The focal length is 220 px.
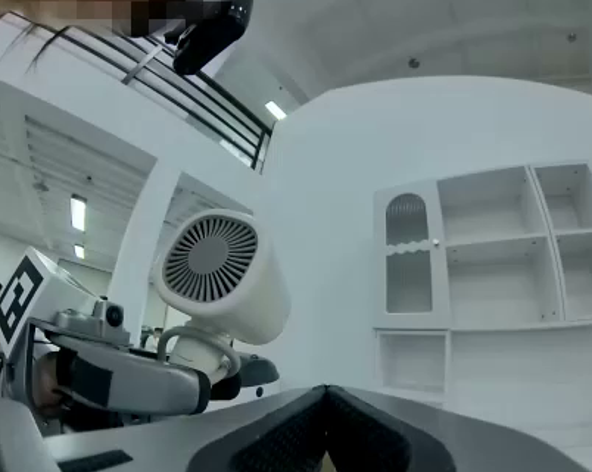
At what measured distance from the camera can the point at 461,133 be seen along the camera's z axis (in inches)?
44.39

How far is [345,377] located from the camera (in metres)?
1.01

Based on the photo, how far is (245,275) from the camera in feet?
0.40

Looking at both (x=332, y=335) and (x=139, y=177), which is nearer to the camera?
(x=332, y=335)

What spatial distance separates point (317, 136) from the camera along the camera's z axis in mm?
2100

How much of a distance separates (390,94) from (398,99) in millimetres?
123

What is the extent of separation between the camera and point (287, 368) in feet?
4.15

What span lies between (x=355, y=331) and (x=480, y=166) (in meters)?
1.15

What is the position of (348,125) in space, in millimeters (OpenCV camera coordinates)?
(427, -975, 1865)

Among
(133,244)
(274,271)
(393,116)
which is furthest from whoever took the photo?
(393,116)

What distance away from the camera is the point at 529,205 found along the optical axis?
25.41 inches

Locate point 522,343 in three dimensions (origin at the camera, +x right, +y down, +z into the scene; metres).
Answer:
(0.921, 0.401, 0.557)

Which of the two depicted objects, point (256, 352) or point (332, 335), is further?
point (256, 352)

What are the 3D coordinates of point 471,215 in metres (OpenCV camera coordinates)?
(0.860, -0.139, 0.913)

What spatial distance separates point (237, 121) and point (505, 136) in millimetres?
2621

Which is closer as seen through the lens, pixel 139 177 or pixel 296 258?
pixel 296 258

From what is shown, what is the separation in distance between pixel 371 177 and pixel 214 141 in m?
1.50

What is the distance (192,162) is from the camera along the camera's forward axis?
1.87 m

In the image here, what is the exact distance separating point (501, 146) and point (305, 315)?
5.117 ft

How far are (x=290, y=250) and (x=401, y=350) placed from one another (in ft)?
3.46

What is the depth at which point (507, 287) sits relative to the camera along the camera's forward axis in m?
0.69

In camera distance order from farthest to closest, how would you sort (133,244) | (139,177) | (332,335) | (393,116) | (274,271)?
(139,177)
(393,116)
(133,244)
(332,335)
(274,271)

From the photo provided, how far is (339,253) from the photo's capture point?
1367 millimetres
